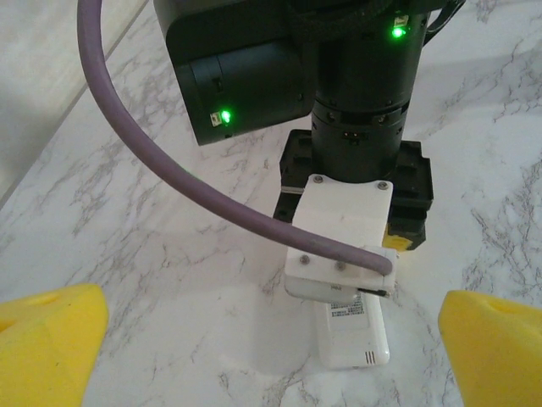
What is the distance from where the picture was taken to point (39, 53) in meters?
0.524

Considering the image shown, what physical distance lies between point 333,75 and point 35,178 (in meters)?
0.516

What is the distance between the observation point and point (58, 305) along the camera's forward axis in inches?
3.04

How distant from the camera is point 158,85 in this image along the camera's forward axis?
1.722ft

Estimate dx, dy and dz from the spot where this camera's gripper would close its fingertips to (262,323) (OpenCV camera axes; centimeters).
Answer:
(-0.8, 8.0, 20.5)

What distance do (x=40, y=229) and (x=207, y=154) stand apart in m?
0.252

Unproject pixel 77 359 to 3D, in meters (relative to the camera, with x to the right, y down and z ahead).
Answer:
(-0.049, 0.040, 0.083)

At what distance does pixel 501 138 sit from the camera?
318 mm

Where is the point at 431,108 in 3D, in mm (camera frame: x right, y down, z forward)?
(176, -102, 358)

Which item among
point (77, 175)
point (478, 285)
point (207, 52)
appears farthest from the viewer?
point (77, 175)

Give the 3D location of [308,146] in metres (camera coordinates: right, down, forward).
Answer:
(0.029, -0.042, 0.250)

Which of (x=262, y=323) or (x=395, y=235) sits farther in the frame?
(x=262, y=323)

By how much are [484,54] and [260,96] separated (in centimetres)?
36.0

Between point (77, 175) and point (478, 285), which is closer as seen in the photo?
point (478, 285)

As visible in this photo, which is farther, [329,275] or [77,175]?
[77,175]

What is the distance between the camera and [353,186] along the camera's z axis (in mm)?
209

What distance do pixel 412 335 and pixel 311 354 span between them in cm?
8.3

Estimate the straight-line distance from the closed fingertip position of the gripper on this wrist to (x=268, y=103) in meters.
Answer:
0.087

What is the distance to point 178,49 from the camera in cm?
12.5

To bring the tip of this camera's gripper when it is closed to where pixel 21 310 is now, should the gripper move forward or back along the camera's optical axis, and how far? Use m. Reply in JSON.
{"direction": "back", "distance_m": 0.021}

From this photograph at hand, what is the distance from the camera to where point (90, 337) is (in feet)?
0.290

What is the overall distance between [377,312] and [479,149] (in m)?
0.191

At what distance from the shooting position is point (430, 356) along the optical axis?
251 mm

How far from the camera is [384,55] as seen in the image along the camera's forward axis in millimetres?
150

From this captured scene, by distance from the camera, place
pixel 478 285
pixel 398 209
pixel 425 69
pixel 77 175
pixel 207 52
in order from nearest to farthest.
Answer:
pixel 207 52
pixel 398 209
pixel 478 285
pixel 425 69
pixel 77 175

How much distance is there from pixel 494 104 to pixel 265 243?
0.904 ft

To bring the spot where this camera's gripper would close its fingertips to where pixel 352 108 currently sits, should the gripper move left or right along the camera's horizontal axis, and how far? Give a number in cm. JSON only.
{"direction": "right", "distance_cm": 4.2}
